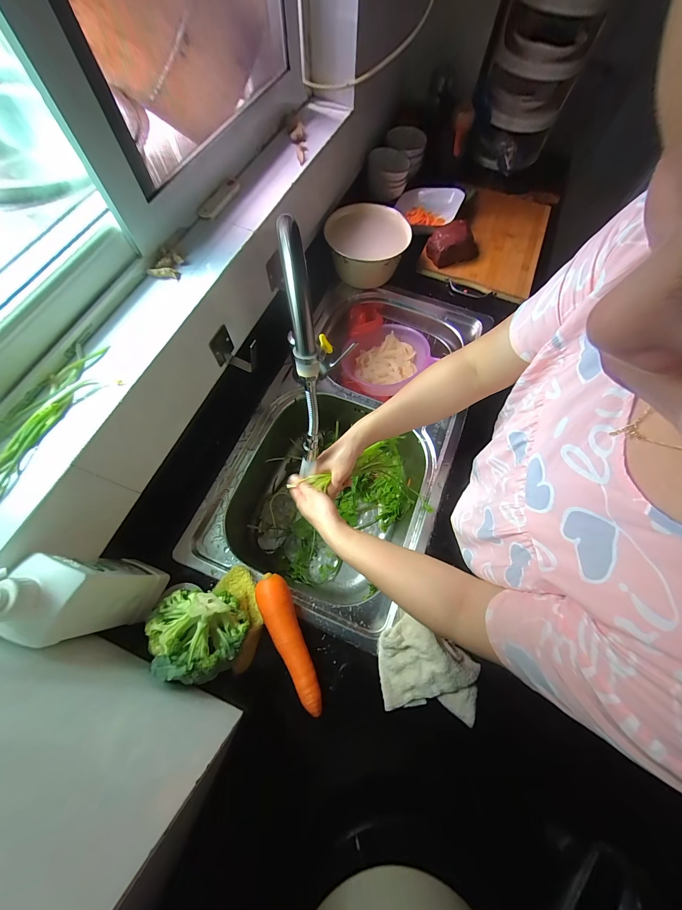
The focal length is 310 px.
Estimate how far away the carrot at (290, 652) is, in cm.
47.4
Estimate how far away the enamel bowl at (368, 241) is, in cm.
77.8
